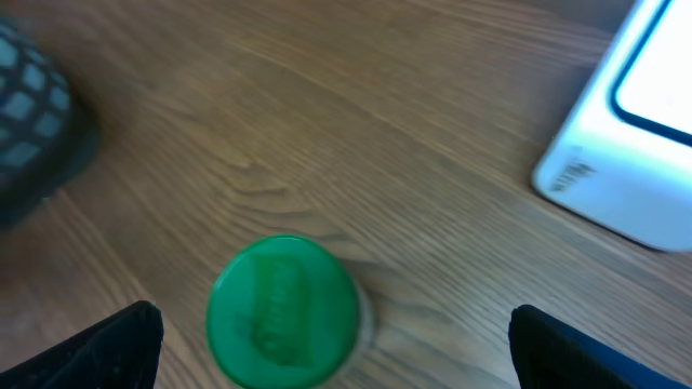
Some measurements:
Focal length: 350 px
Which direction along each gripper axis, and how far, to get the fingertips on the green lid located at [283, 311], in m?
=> The gripper should go 0.025 metres left, 0.034 metres down and 0.040 metres forward.
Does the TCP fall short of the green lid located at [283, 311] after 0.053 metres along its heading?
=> no
